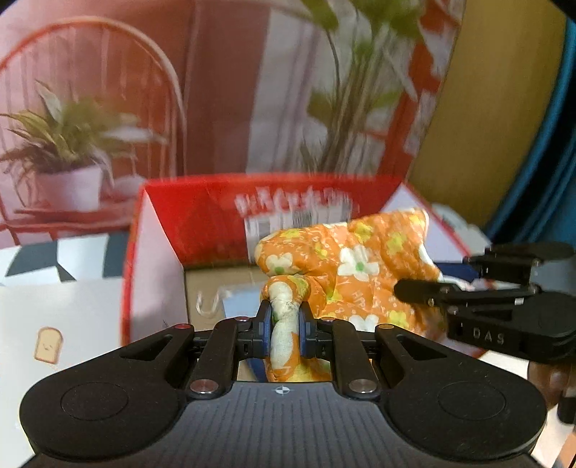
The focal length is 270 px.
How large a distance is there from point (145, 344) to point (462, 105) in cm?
62.8

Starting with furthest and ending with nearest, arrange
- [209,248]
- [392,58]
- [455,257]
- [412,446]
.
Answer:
1. [392,58]
2. [209,248]
3. [455,257]
4. [412,446]

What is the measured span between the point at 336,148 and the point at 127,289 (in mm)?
422

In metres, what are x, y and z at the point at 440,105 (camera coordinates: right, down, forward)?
(0.331, -0.274, 0.434)

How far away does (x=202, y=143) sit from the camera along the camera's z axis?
38.2cm

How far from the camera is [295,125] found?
410 mm

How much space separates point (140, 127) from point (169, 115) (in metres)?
0.047

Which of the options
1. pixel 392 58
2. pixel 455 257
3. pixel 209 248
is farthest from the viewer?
pixel 392 58

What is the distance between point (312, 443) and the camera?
4.1 cm

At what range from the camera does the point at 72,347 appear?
19.6 cm

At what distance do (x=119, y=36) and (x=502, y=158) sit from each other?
2.510 ft

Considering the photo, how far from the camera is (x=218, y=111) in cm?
35.7

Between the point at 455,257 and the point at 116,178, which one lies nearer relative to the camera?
the point at 455,257

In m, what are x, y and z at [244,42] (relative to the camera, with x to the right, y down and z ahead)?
(-0.052, -0.269, 0.293)

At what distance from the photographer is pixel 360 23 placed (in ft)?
0.998

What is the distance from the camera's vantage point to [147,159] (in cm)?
36.7

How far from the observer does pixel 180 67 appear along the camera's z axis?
0.291 meters

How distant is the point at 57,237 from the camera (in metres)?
0.380

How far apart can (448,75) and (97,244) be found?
69.2 centimetres

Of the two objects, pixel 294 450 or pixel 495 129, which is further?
pixel 495 129

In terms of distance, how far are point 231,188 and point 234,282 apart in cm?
10.9

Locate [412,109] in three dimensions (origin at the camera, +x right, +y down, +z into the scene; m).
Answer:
(0.254, -0.248, 0.433)

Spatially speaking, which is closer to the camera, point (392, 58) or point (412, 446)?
point (412, 446)
